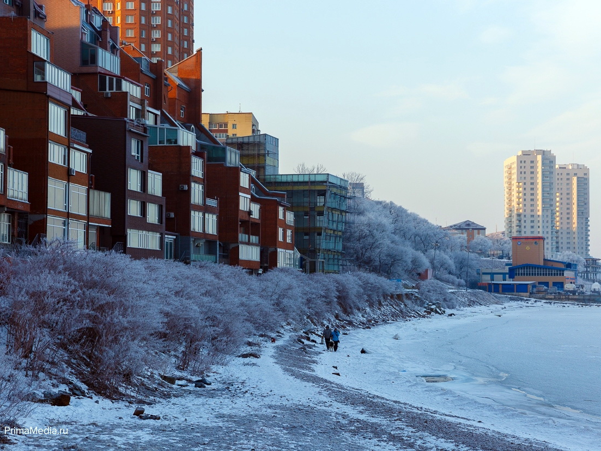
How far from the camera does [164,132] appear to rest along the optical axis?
64.5 meters

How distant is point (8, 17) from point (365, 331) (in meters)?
45.6

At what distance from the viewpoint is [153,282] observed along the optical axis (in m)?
29.1

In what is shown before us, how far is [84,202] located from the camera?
45517 mm

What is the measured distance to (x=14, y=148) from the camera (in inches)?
1591

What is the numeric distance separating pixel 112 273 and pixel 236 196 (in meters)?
47.9

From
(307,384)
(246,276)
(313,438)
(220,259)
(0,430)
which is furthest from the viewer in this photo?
(220,259)

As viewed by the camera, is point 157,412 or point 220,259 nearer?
point 157,412

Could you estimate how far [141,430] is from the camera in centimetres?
1854

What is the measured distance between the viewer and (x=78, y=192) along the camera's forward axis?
1766 inches

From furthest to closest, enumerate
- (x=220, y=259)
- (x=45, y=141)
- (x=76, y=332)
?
(x=220, y=259), (x=45, y=141), (x=76, y=332)

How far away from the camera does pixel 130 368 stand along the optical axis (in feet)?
77.0

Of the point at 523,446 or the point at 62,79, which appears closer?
the point at 523,446

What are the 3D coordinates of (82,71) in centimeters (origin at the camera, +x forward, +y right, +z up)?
(6334, -2040, 1440)

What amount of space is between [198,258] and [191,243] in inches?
66.2

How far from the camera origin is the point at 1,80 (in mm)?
40587

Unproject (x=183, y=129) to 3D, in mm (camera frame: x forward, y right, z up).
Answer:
(66138, -11442, 9366)

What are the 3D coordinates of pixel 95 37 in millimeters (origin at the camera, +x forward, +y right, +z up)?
(70253, -21223, 19417)

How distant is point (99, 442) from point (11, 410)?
2382mm

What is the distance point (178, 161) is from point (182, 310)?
34720 millimetres

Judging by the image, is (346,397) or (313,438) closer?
(313,438)

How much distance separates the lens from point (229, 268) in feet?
184

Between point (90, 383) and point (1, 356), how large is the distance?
459cm
